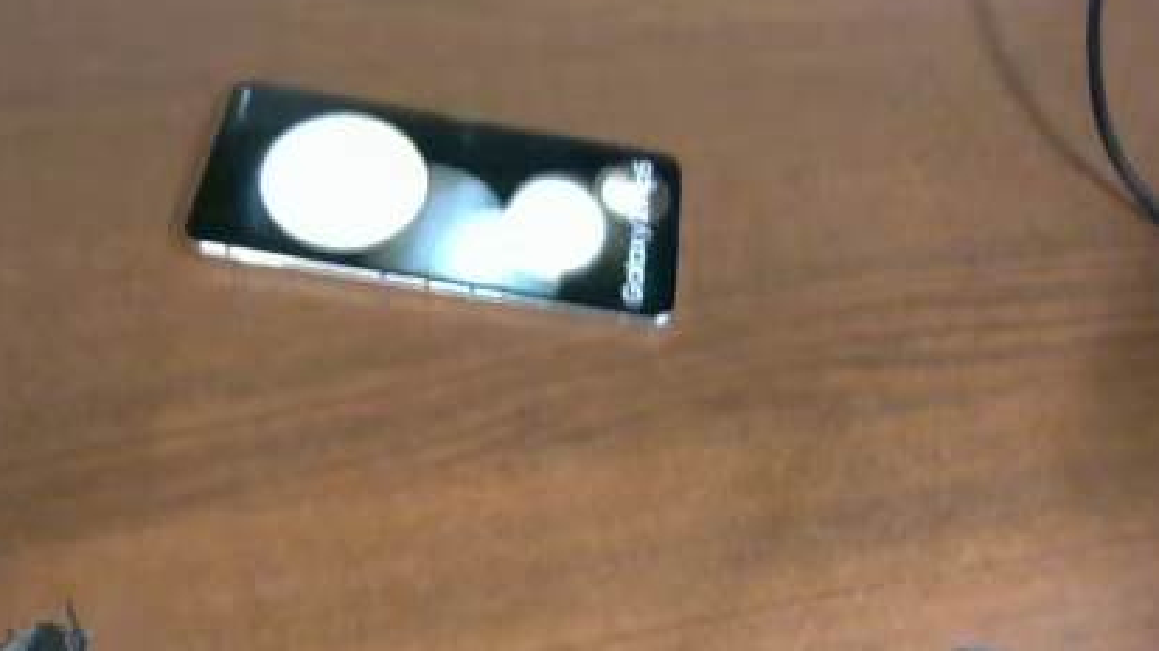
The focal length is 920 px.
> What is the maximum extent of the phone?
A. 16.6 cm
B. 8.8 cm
A
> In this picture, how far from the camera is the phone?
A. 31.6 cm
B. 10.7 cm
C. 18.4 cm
A
